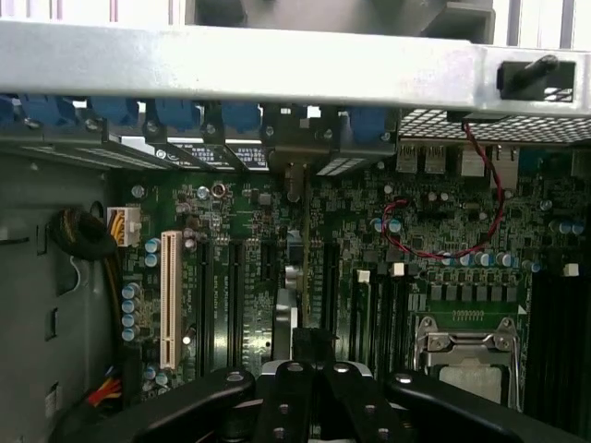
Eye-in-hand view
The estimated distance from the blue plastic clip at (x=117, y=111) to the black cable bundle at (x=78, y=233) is three inches.
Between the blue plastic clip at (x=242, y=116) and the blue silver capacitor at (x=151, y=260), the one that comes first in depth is the blue plastic clip.
